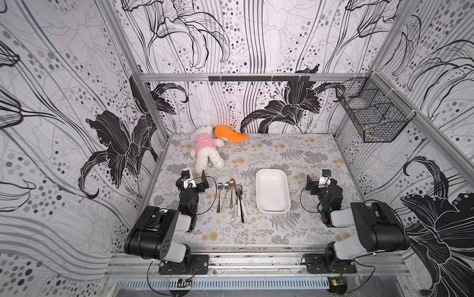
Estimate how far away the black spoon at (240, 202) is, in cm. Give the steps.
True size: about 19.8 cm
Opposite edges: (238, 184), (241, 221)
Apparent size = sqrt((241 - 238)^2 + (221 - 184)^2) = 37 px
Focal length: about 180 px
Distance = focal length * true size / apparent size = 180 * 19.8 / 37 = 96.3 cm
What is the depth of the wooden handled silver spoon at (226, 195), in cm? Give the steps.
True size: about 14.5 cm
Opposite edges: (225, 209), (227, 181)
Apparent size = sqrt((227 - 225)^2 + (209 - 181)^2) = 28 px
Distance = focal length * true size / apparent size = 180 * 14.5 / 28 = 93.2 cm
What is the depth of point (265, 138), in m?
1.226
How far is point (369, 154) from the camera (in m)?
0.970
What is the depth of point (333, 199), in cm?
70.0
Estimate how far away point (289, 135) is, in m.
1.245
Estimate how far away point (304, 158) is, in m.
1.116
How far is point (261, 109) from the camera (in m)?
1.123
